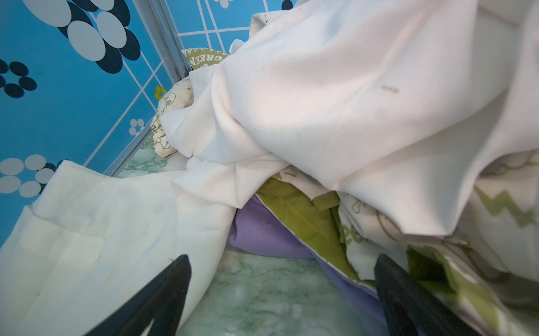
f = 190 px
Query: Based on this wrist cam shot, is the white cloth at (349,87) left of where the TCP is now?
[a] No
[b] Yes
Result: [a] No
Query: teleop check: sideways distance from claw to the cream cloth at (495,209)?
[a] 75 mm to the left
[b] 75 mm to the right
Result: [b] 75 mm to the right
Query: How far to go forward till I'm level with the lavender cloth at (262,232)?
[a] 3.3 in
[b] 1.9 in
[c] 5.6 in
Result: [b] 1.9 in
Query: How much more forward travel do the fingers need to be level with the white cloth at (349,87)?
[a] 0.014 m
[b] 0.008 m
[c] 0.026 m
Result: [c] 0.026 m
